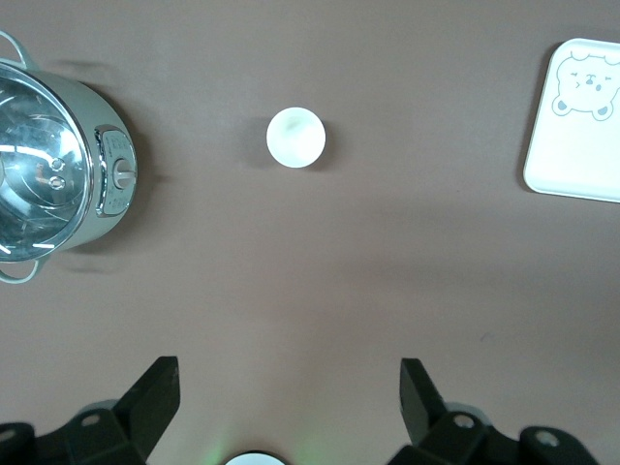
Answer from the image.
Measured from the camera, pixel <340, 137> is 22.5 in away.
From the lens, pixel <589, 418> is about 26.6 in away.
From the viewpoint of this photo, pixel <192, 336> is 25.3 in away.
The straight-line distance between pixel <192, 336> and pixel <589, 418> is 28.6 in.
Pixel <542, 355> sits 25.5 in from the camera.
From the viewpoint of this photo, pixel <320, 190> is 23.2 in away.
